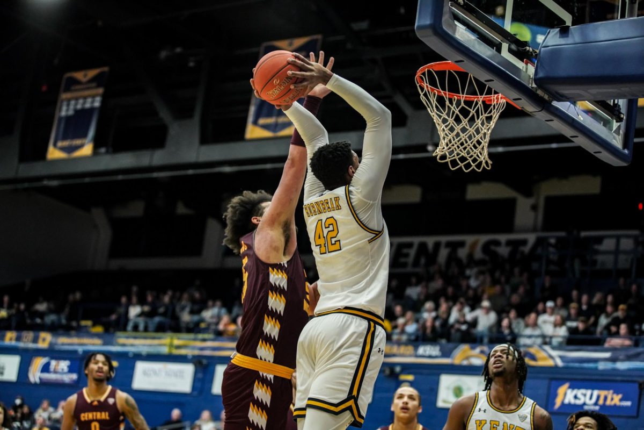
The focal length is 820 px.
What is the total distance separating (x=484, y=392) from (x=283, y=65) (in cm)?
290

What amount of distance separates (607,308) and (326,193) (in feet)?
43.1

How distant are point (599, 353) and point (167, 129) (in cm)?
1685

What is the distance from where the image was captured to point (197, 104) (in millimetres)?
20188

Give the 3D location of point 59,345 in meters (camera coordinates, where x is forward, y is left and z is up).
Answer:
(20.14, 6.47, -3.20)

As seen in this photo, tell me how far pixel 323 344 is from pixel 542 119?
2275mm

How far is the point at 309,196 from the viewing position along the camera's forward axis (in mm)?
4461

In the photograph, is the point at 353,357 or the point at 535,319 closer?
the point at 353,357

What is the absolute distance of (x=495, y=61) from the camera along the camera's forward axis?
500 cm

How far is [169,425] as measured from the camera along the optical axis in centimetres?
1694

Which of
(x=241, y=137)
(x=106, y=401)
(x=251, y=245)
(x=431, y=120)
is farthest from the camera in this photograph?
(x=241, y=137)

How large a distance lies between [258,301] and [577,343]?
12687 mm

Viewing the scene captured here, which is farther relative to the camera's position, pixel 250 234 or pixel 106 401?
pixel 106 401

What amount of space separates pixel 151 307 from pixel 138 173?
3792mm

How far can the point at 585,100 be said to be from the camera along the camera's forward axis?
516 centimetres

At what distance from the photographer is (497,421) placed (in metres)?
5.73

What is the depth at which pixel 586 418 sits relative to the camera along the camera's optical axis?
5.98 meters

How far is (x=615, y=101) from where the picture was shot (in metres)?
5.75

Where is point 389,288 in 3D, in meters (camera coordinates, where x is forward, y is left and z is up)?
(22.88, -1.90, -2.06)

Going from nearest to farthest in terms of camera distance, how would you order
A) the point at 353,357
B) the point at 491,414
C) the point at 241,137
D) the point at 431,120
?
the point at 353,357 → the point at 491,414 → the point at 431,120 → the point at 241,137

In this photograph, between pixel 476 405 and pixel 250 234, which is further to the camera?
pixel 476 405

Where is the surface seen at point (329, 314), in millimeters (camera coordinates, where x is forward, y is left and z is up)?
(4082, -36, -494)

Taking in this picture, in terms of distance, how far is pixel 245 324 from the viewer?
182 inches
